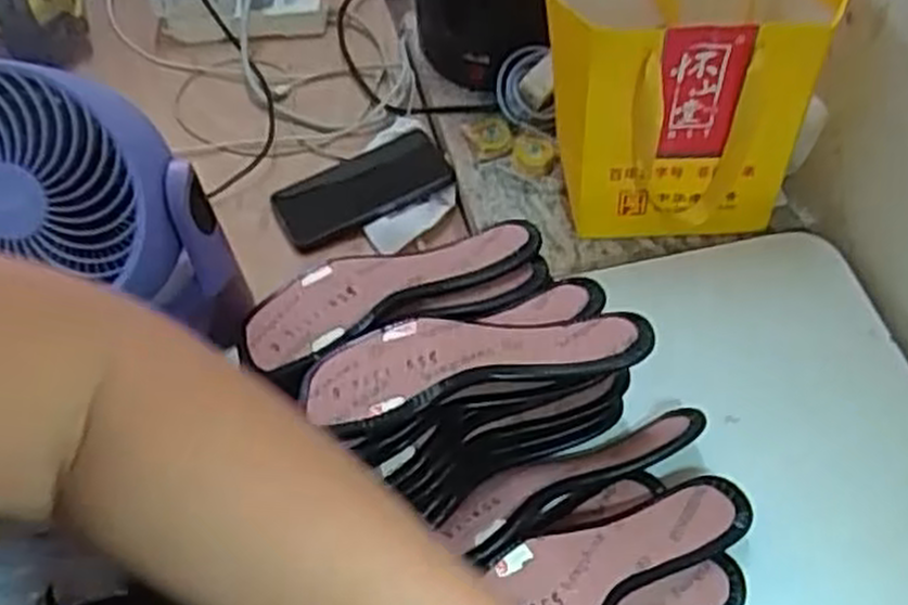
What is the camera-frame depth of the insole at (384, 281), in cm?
60.1
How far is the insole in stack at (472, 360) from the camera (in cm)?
54.5
